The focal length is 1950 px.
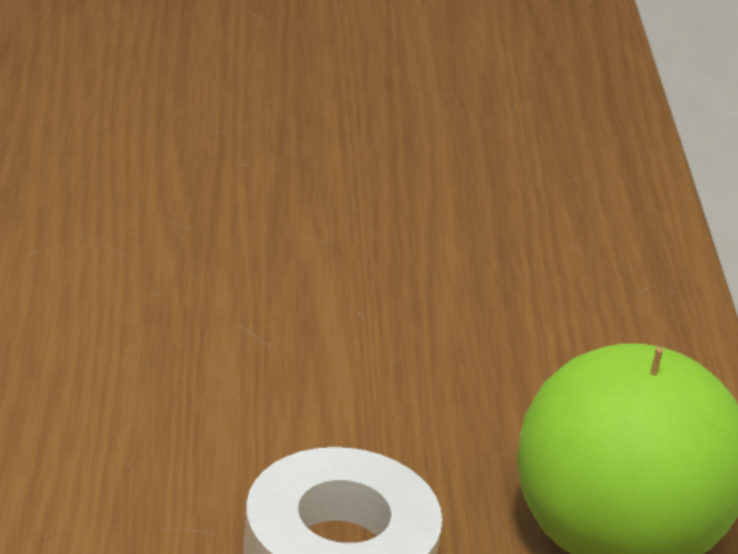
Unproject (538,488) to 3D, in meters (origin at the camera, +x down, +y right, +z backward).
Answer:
(0.071, 0.057, -0.655)

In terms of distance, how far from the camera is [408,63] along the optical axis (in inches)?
38.09

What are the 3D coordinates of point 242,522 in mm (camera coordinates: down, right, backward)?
(86, -44, -682)

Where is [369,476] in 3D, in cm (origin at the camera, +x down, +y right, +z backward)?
(6.9, 0.0, -67.9)

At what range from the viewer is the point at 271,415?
731mm

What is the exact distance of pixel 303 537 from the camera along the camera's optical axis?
651mm

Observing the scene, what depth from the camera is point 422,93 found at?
0.944 meters

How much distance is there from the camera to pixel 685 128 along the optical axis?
2.241 meters

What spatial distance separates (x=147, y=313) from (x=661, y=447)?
235 millimetres

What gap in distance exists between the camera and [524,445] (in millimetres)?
664

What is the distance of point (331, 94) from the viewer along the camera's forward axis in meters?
0.933

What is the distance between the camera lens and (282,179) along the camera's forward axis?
86.7 centimetres

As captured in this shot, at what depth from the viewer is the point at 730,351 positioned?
0.795m

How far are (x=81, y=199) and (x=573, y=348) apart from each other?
22.1cm
